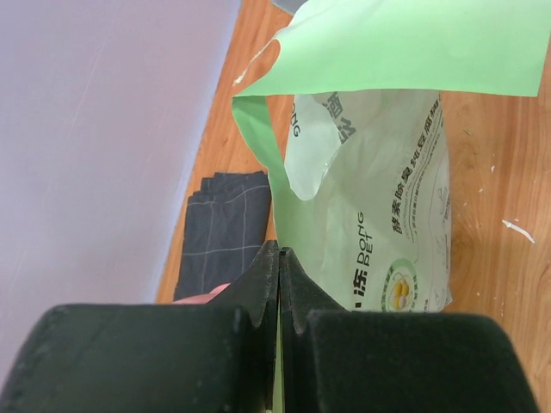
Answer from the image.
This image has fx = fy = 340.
Which has the larger distance to the camera, pixel (62, 140) or pixel (176, 270)?
Pixel (176, 270).
Give the depth of pixel (455, 301) relative to the camera. [centimetres] A rough figure will do.
34 cm.
From the camera, how far is pixel (139, 288) in centimetres? A rough figure will do.
68 cm.
Which is the far one, pixel (277, 27) or pixel (66, 277)?
Pixel (277, 27).
If you stretched a string from pixel (455, 301) straight to pixel (66, 277), how long would it be in centimetres? A rough figure will do.
60 cm.
How far is it from pixel (62, 140) over to pixel (139, 288) in centimetres? A rough figure will do.
31 cm.
